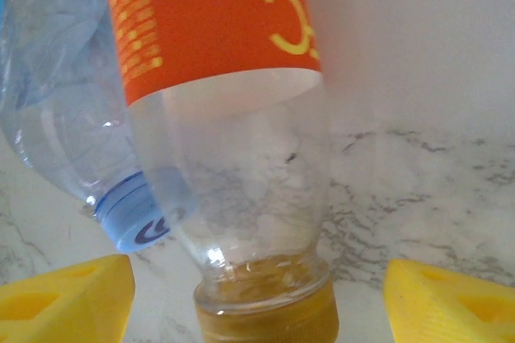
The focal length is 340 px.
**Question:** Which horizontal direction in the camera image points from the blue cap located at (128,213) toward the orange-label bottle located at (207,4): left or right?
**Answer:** right

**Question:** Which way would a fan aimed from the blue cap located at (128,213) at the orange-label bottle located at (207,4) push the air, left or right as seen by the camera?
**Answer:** right

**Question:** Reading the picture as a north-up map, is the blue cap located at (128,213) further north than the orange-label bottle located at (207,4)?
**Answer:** no

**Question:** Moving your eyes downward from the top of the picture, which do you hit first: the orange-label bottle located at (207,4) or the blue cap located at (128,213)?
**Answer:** the orange-label bottle

